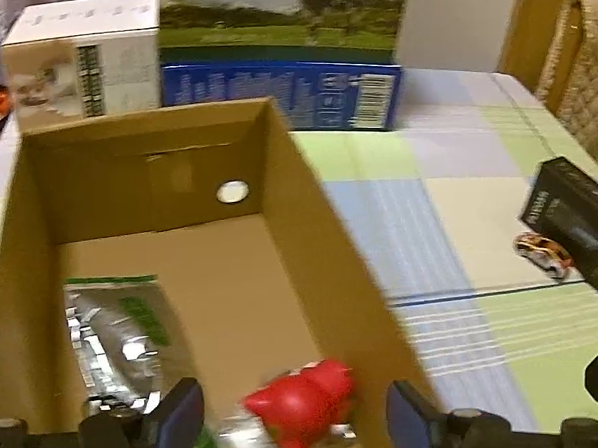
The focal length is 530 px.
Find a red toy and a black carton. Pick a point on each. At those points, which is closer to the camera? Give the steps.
Red toy: pixel (302, 405), depth ≈ 30.0 cm
Black carton: pixel (567, 208), depth ≈ 48.6 cm
Depths: 30.0 < 48.6
Answer: red toy
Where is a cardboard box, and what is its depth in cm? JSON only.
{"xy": [74, 59], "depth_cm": 51.4}
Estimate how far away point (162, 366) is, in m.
0.333
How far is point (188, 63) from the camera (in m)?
0.544
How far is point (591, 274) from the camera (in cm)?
48.4
